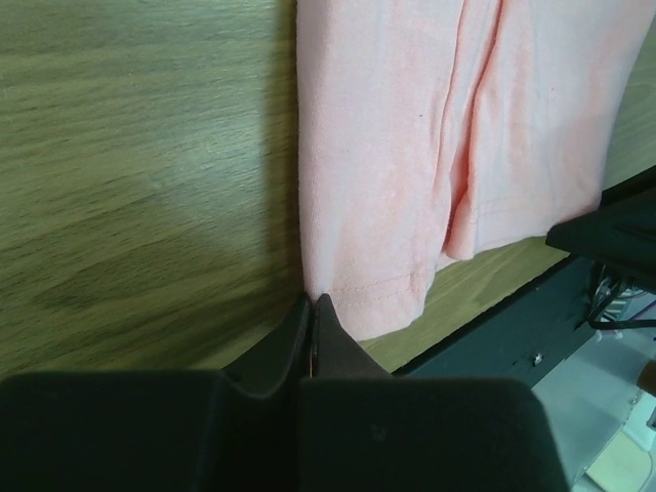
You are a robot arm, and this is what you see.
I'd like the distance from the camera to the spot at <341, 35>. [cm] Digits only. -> 12.1
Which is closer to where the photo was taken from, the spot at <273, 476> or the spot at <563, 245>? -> spot at <273, 476>
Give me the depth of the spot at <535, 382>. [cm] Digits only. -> 37.1
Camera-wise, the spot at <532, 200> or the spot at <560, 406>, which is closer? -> spot at <532, 200>
